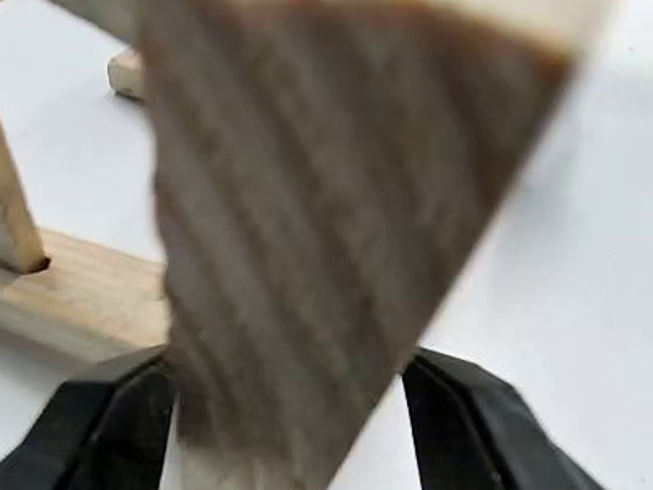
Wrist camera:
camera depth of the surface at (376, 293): 6.1 cm
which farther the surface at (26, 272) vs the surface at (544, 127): The surface at (26, 272)
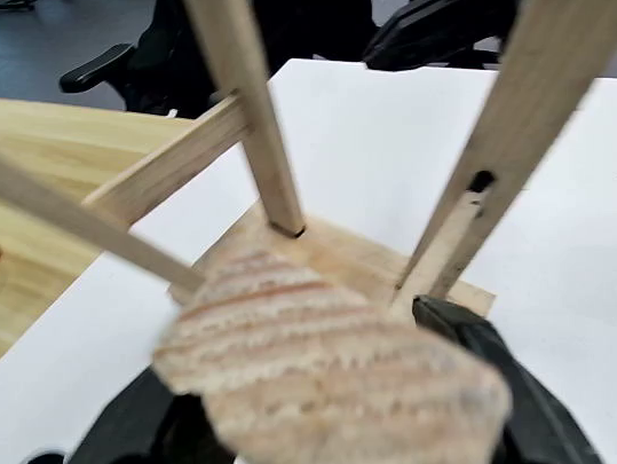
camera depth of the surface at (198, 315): 6.7 cm
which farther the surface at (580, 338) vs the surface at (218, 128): The surface at (580, 338)
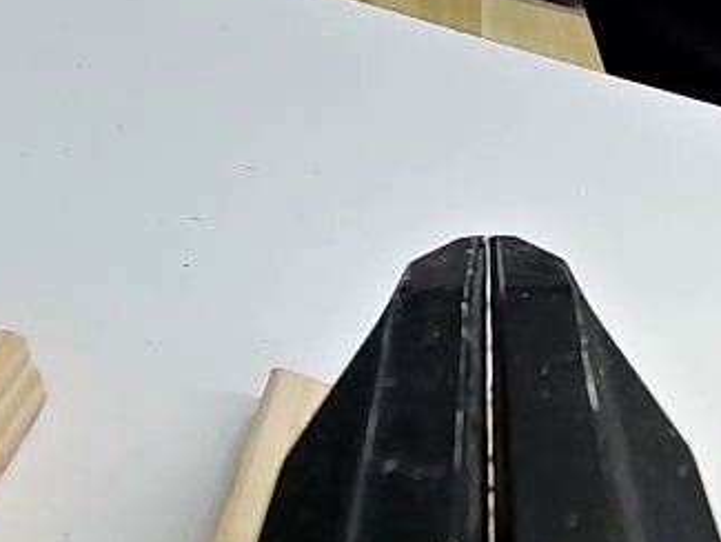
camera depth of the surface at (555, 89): 40.2 cm
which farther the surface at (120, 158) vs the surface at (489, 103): The surface at (489, 103)
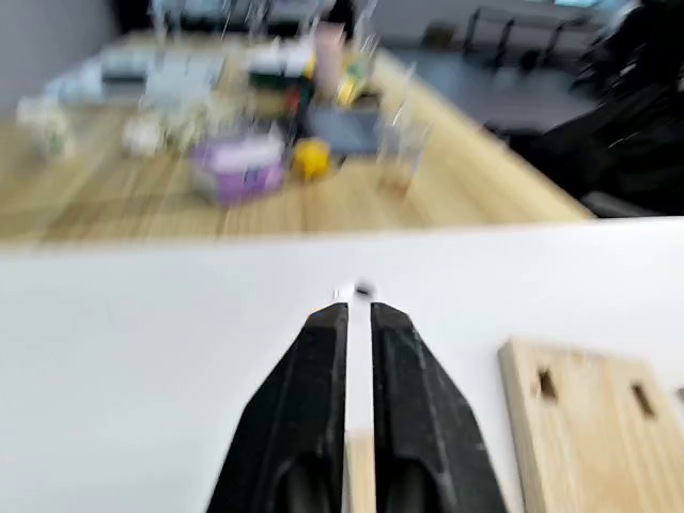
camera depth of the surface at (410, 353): 7.0 cm
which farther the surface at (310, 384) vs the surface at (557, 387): The surface at (557, 387)
